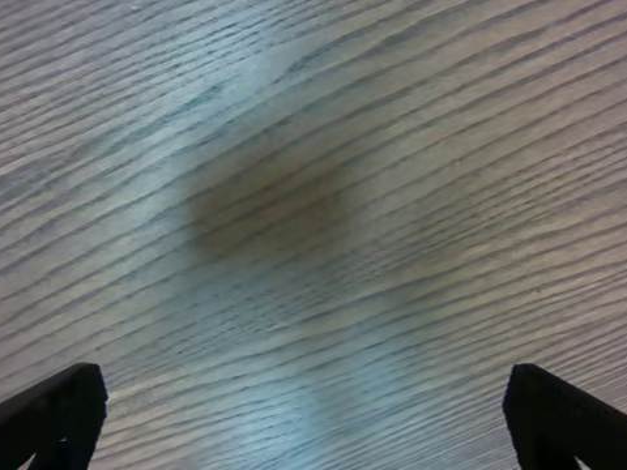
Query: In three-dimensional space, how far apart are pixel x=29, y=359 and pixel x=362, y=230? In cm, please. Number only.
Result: 18.0
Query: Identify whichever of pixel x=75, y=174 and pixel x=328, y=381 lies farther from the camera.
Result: pixel x=328, y=381
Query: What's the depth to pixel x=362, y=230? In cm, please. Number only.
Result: 21.1
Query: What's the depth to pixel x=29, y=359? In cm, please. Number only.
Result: 20.8
